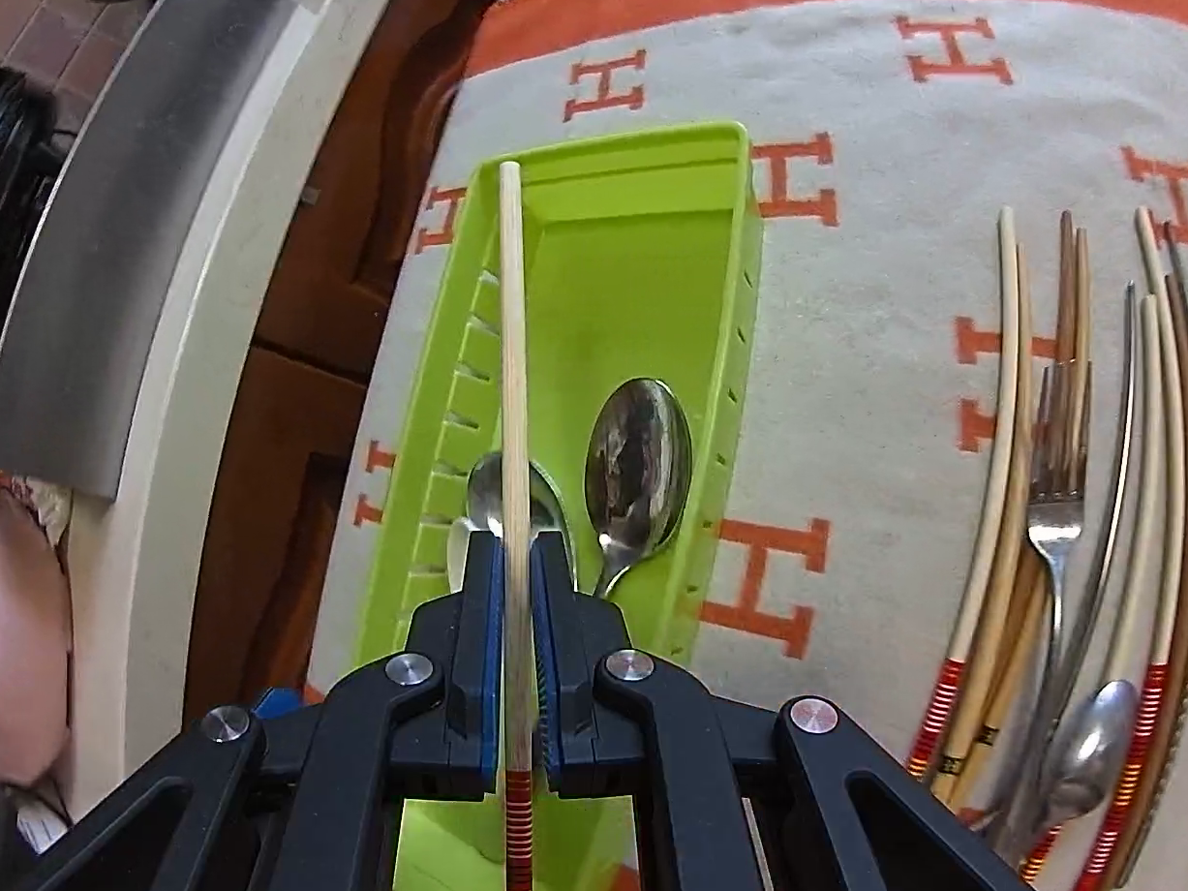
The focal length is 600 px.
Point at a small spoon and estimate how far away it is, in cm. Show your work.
Position in the image: (642, 451)
Edge pixels: (638, 379), (638, 563)
Size in the image = 563 - 379 = 184 px
Real size ≈ 6.1 cm
Depth = focal length × real size / size in the image = 600 × 6.1 / 184 = 19.9 cm
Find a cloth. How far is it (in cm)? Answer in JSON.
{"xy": [922, 76], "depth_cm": 17.2}
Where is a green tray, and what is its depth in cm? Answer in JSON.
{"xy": [642, 232], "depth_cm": 23.5}
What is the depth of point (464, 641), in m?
0.084
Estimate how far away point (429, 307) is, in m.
0.304
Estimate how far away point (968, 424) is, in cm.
14.7
